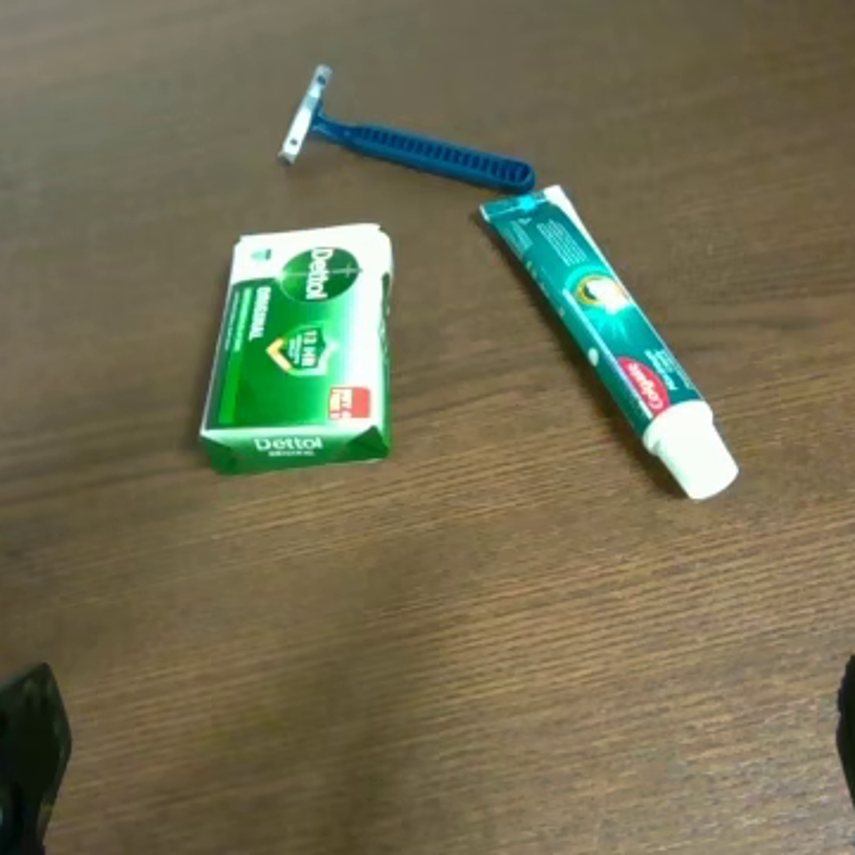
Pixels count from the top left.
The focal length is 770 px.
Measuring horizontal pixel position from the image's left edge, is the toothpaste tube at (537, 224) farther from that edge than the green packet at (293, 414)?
yes
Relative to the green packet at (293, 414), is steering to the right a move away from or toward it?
away from
